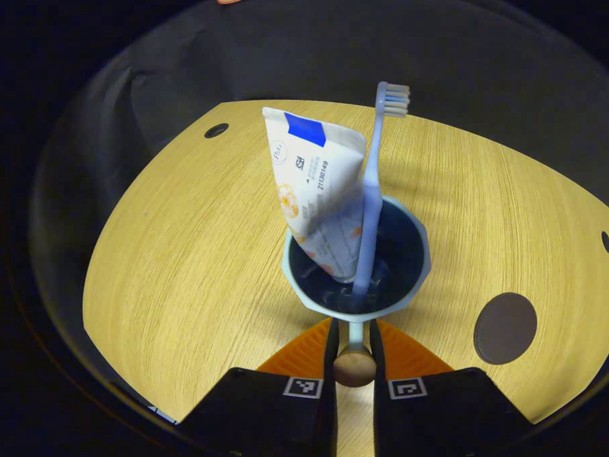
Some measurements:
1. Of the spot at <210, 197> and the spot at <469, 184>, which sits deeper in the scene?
Comparing the spot at <469, 184> and the spot at <210, 197>, the more distant object is the spot at <210, 197>.
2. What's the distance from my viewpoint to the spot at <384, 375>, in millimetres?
The range from the camera to the spot at <384, 375> is 67 mm.
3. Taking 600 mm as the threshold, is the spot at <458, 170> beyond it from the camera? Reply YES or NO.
NO
